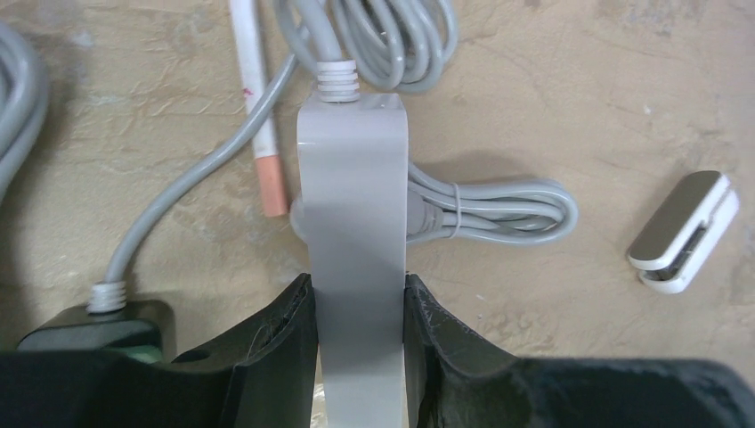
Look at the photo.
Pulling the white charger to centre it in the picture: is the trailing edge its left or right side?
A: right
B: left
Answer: A
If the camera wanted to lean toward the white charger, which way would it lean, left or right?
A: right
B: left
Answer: A
